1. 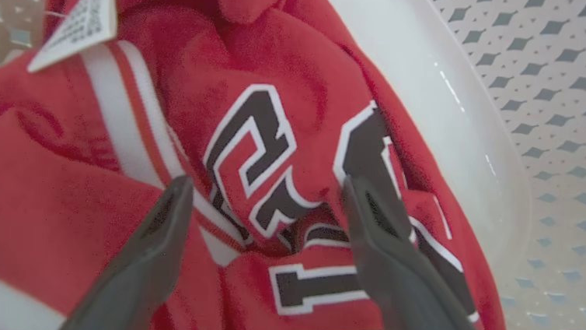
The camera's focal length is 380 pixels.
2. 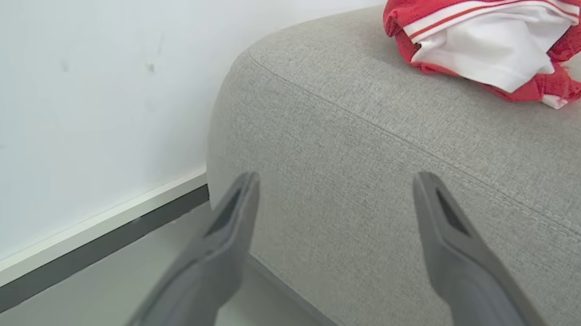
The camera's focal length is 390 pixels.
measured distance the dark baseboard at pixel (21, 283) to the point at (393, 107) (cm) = 47.2
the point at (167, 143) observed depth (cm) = 55.0
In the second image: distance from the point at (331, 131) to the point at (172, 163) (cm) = 31.8
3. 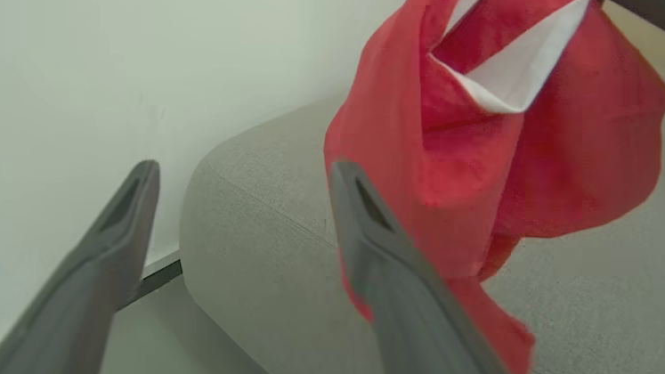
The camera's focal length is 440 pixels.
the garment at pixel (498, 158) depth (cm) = 18.3
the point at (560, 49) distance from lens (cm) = 18.3
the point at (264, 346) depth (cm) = 53.3
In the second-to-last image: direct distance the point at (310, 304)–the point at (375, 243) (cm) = 14.7
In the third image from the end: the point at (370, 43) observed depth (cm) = 17.8
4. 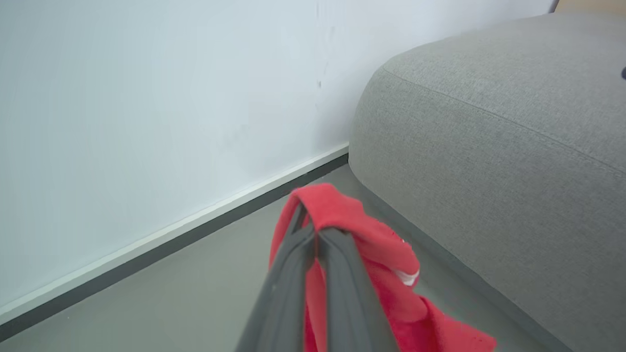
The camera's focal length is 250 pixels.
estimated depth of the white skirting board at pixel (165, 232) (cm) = 45.5
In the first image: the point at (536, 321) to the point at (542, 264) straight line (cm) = 2.5
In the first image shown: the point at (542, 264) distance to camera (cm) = 15.8
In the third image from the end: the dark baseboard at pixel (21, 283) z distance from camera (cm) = 47.4
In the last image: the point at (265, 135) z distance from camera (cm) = 49.5
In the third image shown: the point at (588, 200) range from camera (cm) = 22.3
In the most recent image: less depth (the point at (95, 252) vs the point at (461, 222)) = point at (461, 222)
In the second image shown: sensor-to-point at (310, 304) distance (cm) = 42.0
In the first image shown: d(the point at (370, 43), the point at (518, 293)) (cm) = 12.6
